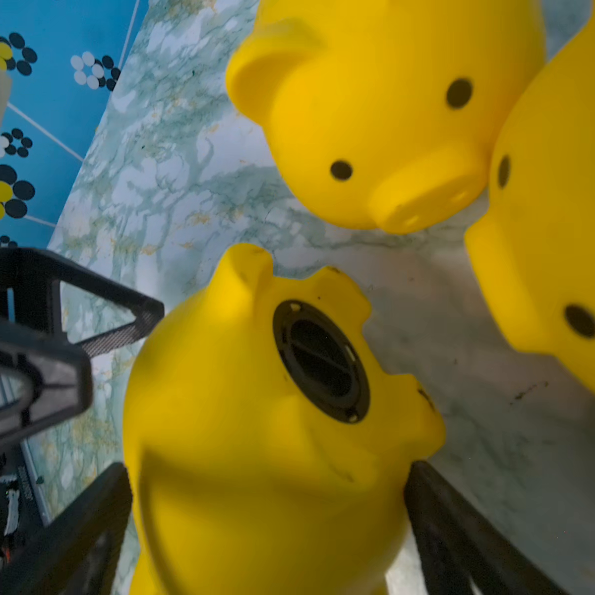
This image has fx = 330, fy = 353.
the yellow piggy bank near (592, 242) L/R of the fingertips:
Right
the yellow piggy bank near (592, 242) offset above or below gripper aim (wrist camera):
0.067 m up
